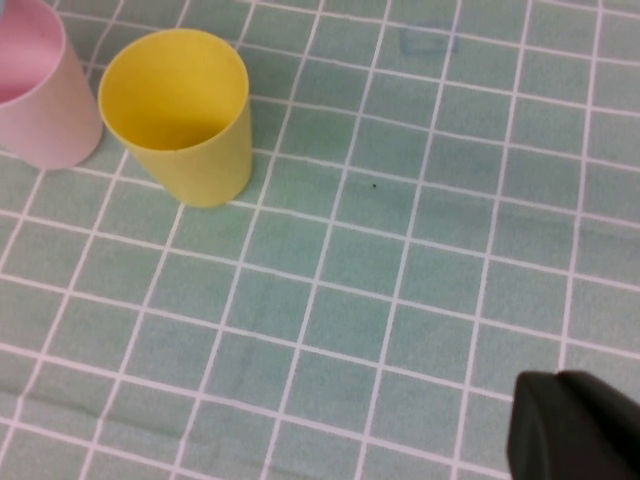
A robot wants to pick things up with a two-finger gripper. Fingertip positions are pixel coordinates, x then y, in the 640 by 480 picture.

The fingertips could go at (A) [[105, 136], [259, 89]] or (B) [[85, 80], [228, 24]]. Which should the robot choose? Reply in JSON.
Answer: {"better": "A", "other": "slips"}

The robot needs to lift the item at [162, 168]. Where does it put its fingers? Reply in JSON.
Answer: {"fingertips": [[108, 148], [261, 92]]}

